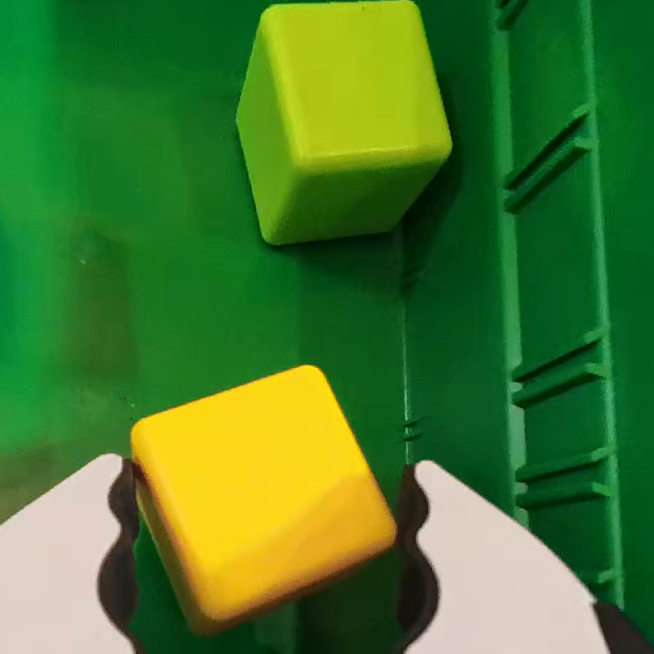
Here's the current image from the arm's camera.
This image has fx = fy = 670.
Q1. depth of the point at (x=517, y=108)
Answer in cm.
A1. 18.0

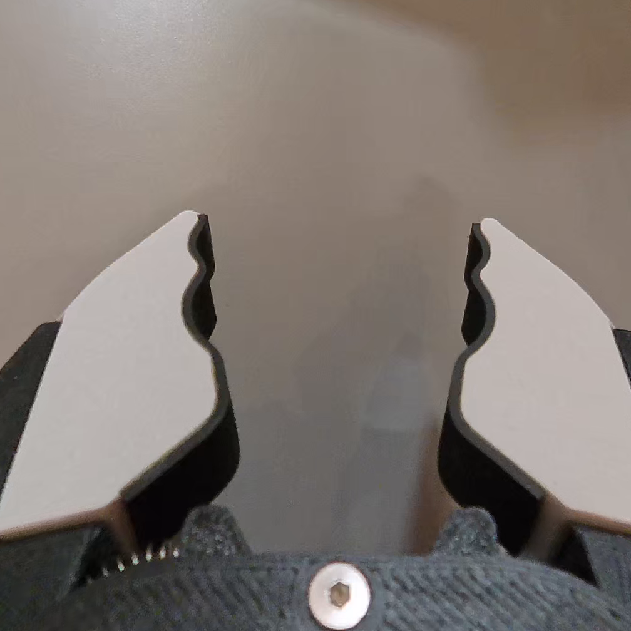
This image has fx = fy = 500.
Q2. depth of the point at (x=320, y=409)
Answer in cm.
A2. 15.5

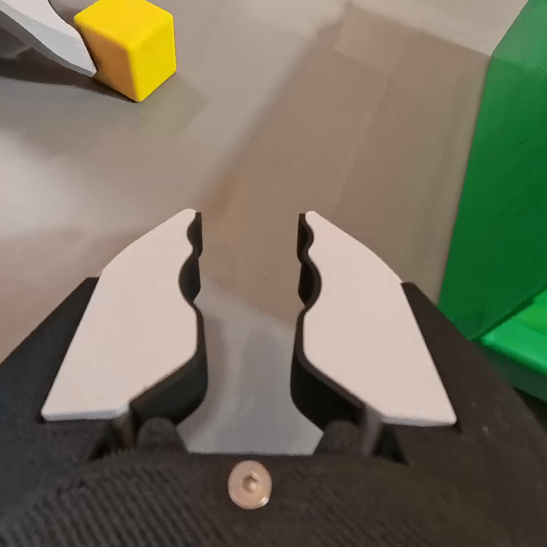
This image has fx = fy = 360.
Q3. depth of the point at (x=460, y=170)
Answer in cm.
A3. 24.7

